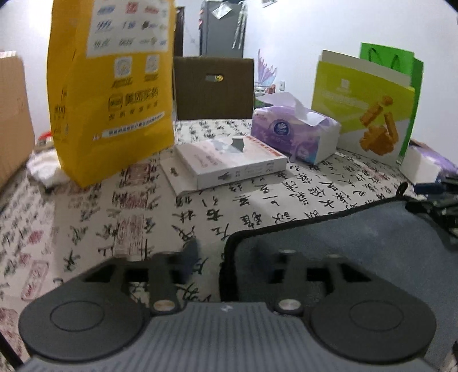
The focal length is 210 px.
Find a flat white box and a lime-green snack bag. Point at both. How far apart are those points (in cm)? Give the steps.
Flat white box: pixel (226, 163), depth: about 25.2 cm
Lime-green snack bag: pixel (363, 106), depth: about 32.0 cm
Difference in the image plane: about 28.6 cm
Depth difference = 32.0 - 25.2 = 6.8 cm
Distance = sqrt(difference in the image plane^2 + depth difference^2) = sqrt(28.6^2 + 6.8^2) = 29.4 cm
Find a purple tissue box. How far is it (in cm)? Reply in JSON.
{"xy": [294, 132], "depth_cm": 30.3}
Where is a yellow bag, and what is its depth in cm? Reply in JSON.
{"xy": [112, 86], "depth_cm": 18.8}
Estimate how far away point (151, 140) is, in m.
0.28
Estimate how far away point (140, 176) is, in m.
0.26
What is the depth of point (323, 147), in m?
0.30
